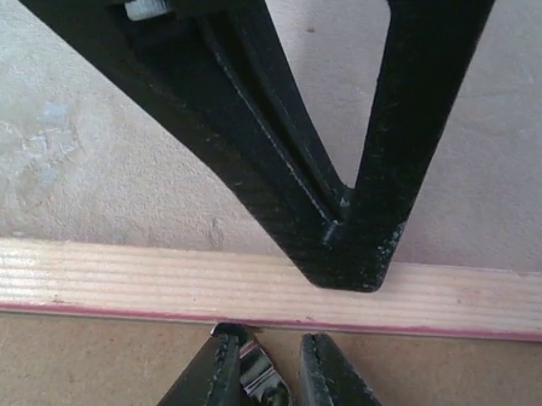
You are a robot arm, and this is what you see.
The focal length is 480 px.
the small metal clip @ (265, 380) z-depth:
100 mm
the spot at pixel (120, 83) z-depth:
74 mm
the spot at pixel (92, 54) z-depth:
71 mm
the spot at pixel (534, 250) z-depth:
129 mm
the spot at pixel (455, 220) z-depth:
131 mm
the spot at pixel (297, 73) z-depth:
146 mm
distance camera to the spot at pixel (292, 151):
92 mm
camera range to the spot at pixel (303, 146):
94 mm
